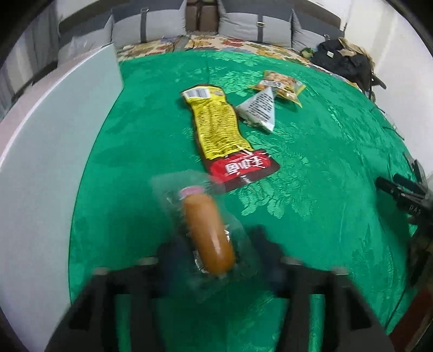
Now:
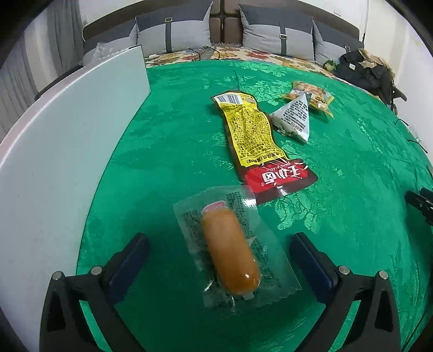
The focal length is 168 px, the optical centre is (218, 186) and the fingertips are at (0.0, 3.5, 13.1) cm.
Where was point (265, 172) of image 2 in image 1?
[228, 164]
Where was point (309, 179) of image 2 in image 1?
[271, 168]
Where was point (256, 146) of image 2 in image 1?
[220, 139]
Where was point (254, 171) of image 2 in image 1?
[218, 163]
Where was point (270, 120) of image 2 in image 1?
[236, 112]
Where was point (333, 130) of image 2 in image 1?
[301, 119]
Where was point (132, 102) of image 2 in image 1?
[105, 99]
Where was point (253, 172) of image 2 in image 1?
[217, 164]
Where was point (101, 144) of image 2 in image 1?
[80, 145]
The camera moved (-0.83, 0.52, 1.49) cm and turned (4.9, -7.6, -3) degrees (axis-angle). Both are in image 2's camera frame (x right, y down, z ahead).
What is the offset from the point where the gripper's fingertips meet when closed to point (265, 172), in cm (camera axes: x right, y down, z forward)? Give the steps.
Same point in image 1: (228, 164)
Lens distortion: small
With the camera's turn undone = (228, 164) rotated by (-4.9, 7.6, 3) degrees = (251, 179)
Disparity in x = 251 - 265 = -14 px
Pixels from centre = 251 - 218 = 33 px
Depth = (focal length · move right - pixels from centre · move ahead) / disparity = (168 · (-0.83) - 33 · 1.49) / (-14) = (-139.44 - 49.17) / (-14) = -188.61 / (-14) = 13.5 cm
Right of the camera ≈ 3.9 cm
Down from the camera ≈ -1.1 cm
Offset = (right, down, depth) - fingertips = (3.9, -1.1, 13.5) - (0.0, 3.5, 13.1) = (3.9, -4.6, 0.4) cm
Would closing now pinch that exact spot? no
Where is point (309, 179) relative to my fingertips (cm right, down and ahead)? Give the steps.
Same point in image 1: (271, 168)
Lens distortion: too large to triangulate
Estimated depth ≈ 13.9 cm
Right of the camera ≈ 8.4 cm
Down from the camera ≈ -0.6 cm
Offset = (right, down, depth) - fingertips = (8.4, -0.6, 13.9) - (0.0, 3.5, 13.1) = (8.4, -4.1, 0.8) cm
Would closing now pinch that exact spot? no
